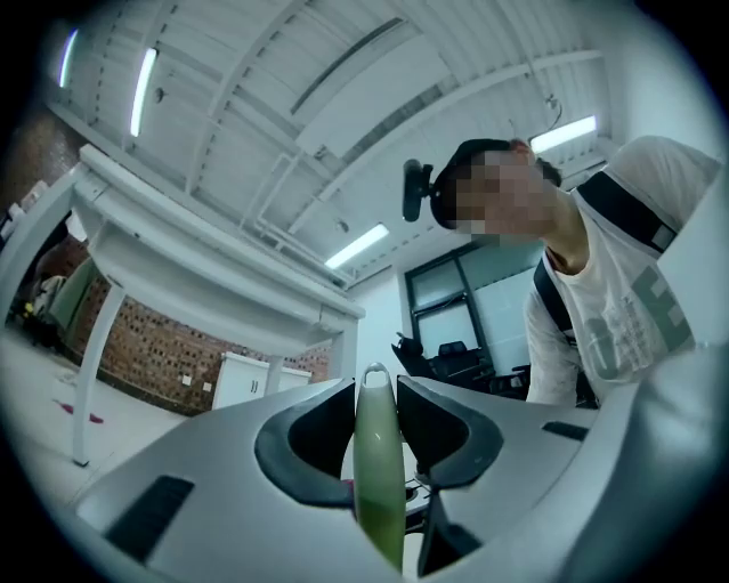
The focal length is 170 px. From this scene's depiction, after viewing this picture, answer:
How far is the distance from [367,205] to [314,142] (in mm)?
1151

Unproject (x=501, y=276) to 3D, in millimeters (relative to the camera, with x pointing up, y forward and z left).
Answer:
(203, 1953, -1858)

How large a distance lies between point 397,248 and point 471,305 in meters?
1.596

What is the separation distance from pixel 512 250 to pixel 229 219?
172.15 inches

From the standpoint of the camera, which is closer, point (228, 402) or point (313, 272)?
point (228, 402)

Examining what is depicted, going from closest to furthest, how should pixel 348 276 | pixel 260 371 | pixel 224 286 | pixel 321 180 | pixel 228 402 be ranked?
pixel 224 286 → pixel 228 402 → pixel 260 371 → pixel 321 180 → pixel 348 276

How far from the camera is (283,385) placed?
1.706 metres

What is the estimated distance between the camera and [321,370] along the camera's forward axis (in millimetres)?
2631

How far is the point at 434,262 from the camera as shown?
2.823m

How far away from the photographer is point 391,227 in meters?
2.655

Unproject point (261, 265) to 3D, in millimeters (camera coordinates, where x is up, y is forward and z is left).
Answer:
(49, 296, 193)

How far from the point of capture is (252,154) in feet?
5.446

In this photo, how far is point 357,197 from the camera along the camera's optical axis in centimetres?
225.4

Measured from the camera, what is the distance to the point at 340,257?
263.2 centimetres

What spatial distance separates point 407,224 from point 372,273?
3.730ft

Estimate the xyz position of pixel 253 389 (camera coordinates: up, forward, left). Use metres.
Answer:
(-0.992, 1.449, 1.129)

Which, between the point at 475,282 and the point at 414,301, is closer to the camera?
the point at 475,282

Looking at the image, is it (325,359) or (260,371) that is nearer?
(260,371)

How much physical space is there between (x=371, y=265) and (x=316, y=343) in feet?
9.613

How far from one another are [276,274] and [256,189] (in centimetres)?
268.0

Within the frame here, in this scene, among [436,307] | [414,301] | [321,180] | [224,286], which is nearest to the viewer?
[224,286]

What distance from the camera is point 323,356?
2.765 metres

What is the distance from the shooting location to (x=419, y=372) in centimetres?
113.1
